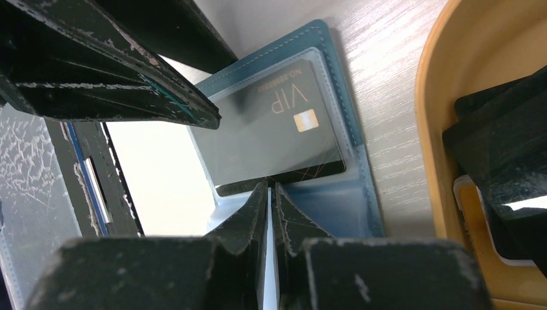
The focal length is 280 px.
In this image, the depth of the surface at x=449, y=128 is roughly ten centimetres.
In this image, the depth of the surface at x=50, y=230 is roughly thirty-seven centimetres.
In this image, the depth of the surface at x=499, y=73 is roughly nine centimetres.
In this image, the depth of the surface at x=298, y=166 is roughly fourteen centimetres.
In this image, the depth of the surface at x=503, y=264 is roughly nine centimetres.
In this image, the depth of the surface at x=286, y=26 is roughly fourteen centimetres.
